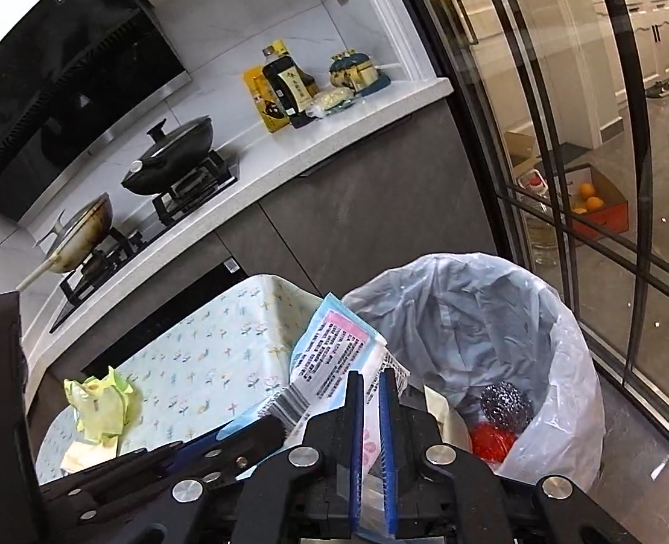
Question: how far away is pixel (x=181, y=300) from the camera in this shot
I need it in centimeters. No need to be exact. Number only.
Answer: 88

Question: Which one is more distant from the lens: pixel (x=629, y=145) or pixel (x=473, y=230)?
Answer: pixel (x=473, y=230)

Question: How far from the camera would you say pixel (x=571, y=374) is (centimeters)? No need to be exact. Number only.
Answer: 20

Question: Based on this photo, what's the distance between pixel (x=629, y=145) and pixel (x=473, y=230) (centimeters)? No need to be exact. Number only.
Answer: 58

